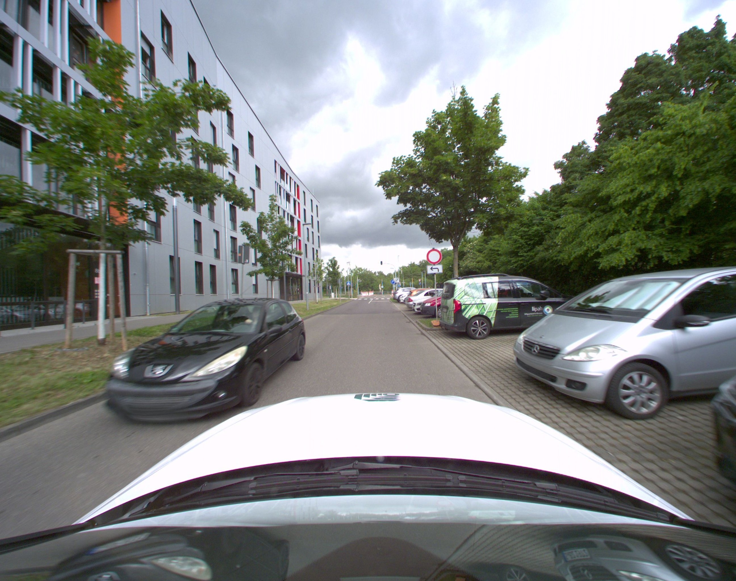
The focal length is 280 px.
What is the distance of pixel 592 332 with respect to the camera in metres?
3.36

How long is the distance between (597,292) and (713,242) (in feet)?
36.2

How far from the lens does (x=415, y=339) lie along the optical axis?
8640 mm

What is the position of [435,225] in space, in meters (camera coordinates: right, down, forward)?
(3.05, -3.06, 13.47)

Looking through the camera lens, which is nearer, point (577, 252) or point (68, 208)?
point (68, 208)

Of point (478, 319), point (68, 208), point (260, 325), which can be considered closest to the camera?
point (260, 325)

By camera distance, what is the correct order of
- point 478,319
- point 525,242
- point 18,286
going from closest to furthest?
point 478,319 < point 18,286 < point 525,242

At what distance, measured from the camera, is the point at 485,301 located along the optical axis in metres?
7.96

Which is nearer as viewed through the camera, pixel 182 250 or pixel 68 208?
pixel 68 208

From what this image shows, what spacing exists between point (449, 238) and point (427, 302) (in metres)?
3.23

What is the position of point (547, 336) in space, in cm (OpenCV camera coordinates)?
(240, 65, 379)

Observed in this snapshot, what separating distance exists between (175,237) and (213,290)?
8150mm

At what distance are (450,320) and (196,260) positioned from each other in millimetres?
17905

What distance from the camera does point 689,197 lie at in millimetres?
8904

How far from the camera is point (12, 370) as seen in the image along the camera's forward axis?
14.0ft

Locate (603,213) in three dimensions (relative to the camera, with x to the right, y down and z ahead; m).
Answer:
(11.80, -3.81, 14.09)

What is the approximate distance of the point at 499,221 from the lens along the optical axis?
36.5ft

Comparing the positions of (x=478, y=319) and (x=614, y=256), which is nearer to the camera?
(x=478, y=319)

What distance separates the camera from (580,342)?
3372 millimetres

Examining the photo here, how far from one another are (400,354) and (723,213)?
12.1 meters

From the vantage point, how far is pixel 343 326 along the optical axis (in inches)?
472

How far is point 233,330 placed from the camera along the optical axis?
4459 mm

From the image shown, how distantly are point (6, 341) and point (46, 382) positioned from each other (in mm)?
4127
